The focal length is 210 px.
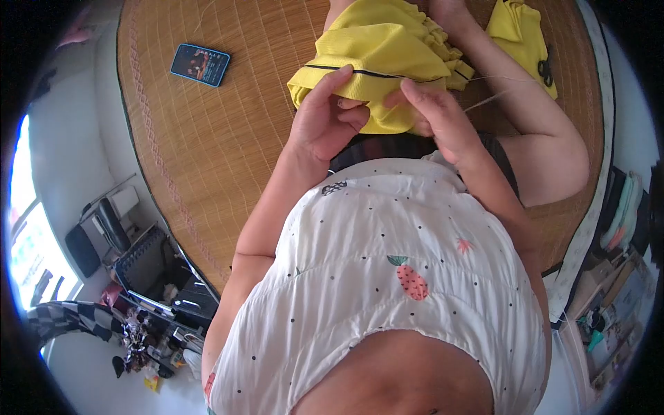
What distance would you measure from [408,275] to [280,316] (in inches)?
4.00

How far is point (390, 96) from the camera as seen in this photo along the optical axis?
212 millimetres

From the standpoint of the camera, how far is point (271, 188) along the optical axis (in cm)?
25.6

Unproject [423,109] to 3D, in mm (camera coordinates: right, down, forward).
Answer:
(87, -107, 183)

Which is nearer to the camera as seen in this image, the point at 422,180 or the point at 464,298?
the point at 464,298

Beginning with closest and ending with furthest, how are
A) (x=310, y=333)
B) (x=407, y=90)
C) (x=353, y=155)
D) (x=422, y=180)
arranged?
(x=310, y=333) < (x=407, y=90) < (x=422, y=180) < (x=353, y=155)

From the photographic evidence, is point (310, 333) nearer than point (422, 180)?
Yes

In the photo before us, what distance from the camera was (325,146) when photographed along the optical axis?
23.0 cm

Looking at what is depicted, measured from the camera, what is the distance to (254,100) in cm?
38.4

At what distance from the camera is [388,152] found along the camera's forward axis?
288mm

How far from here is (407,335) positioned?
127mm

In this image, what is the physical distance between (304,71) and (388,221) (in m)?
0.226

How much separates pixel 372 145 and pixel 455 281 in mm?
224

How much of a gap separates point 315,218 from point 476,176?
19.0cm

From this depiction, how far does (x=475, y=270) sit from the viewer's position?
0.147m

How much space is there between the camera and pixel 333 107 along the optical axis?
0.210m

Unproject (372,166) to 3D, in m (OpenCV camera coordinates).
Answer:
(0.047, -0.065, 0.271)

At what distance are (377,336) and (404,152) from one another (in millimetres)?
242

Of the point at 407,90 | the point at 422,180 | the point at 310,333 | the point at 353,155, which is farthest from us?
the point at 353,155

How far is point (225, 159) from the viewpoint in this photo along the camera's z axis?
452mm

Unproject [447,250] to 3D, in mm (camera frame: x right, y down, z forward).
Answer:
(94, 29, 162)

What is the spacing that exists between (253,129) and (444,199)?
40.7 centimetres
